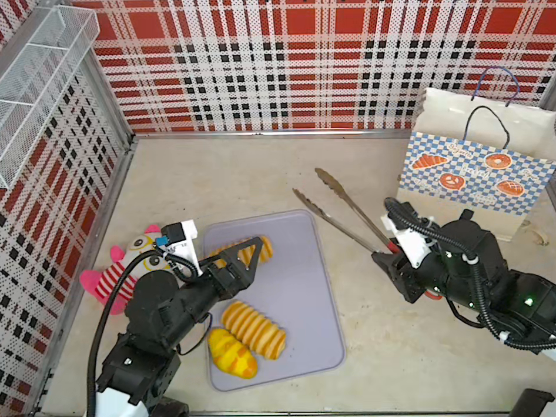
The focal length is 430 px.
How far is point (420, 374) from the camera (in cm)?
82.1
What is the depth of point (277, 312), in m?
0.900
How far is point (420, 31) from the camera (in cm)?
104.0
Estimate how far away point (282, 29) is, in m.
1.027
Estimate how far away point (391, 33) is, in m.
1.043
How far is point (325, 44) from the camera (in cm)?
106.4
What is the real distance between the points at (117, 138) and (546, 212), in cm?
116.6
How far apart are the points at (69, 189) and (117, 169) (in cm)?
22.4
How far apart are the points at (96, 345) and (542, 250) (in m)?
0.915
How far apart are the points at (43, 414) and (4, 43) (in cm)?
68.7
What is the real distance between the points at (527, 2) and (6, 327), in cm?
125.5
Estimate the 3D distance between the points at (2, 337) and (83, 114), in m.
0.529
